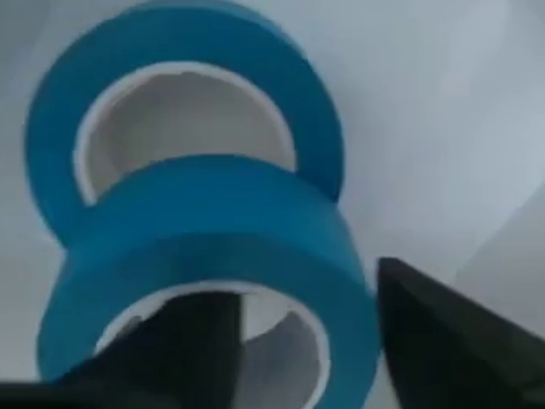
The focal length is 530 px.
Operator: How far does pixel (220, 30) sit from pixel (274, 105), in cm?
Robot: 1.6 centimetres
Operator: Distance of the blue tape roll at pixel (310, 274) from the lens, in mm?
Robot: 82 millimetres
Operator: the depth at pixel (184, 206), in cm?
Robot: 8.2 centimetres
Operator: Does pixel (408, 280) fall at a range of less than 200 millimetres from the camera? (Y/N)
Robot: Y
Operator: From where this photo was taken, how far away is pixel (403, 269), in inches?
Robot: 4.0 inches
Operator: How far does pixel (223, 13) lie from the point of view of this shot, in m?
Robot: 0.087 metres
